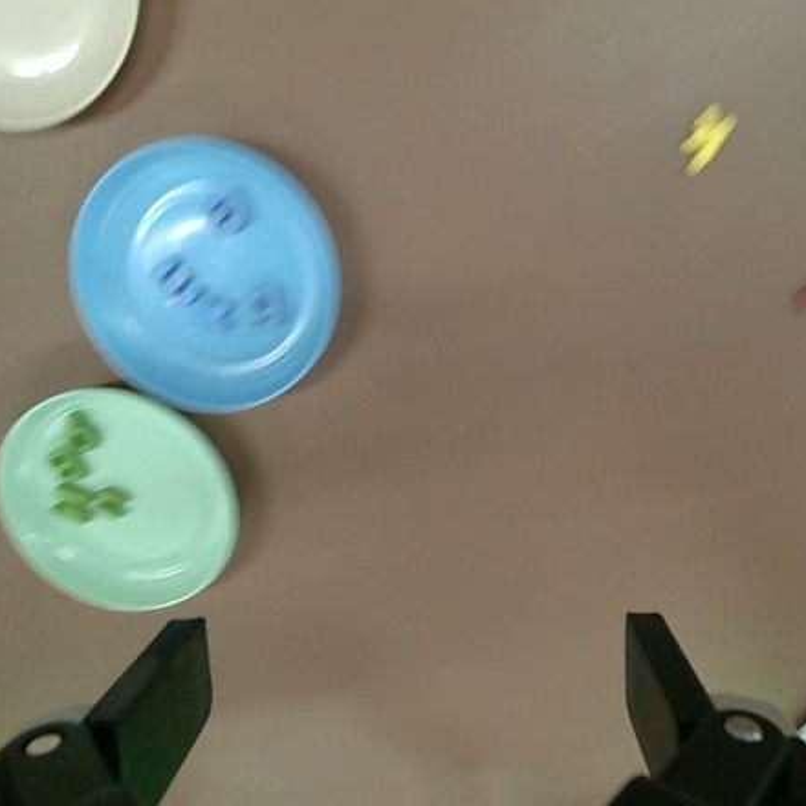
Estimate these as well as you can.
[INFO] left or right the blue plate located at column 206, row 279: left
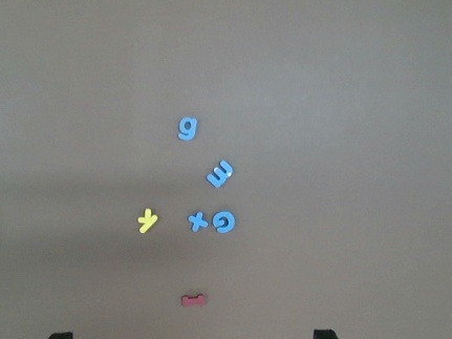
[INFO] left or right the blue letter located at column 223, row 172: right
